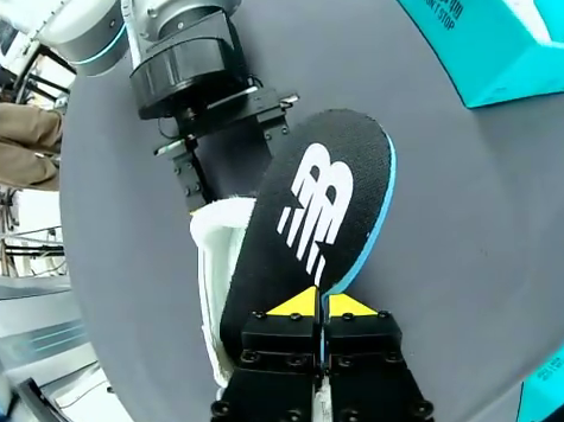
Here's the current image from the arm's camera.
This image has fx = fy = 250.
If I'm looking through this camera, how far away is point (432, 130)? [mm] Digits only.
219
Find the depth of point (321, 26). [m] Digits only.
0.253
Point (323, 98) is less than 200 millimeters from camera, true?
no
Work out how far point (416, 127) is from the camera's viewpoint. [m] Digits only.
0.223
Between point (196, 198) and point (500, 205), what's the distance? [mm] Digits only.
314
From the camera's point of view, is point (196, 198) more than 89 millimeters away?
yes
